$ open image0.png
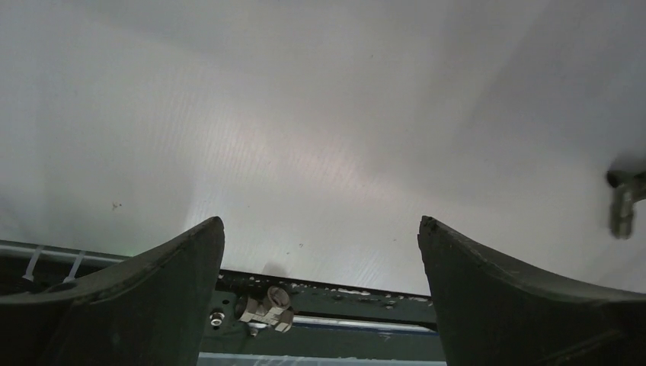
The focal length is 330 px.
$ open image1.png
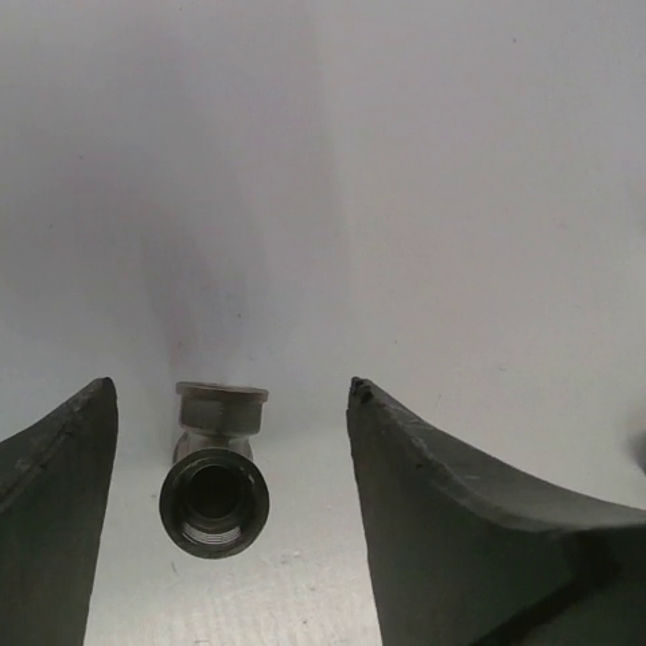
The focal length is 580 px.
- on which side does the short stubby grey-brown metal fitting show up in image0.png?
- right
